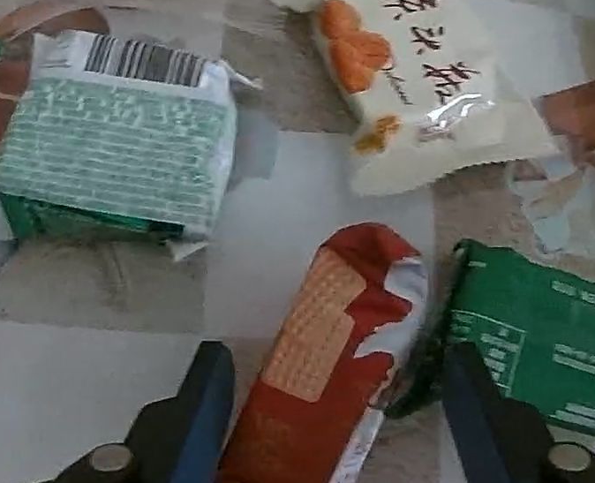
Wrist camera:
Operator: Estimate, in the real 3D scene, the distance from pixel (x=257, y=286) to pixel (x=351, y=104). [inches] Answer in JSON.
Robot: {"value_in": 2.3}
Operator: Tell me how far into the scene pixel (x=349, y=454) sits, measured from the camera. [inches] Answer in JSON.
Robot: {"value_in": 4.1}
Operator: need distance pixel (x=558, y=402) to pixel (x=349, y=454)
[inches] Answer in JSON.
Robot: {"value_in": 2.4}
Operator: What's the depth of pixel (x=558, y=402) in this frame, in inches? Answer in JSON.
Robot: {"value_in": 4.9}
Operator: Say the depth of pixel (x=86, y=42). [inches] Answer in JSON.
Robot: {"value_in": 5.3}
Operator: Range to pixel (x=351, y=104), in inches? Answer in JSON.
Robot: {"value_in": 5.8}
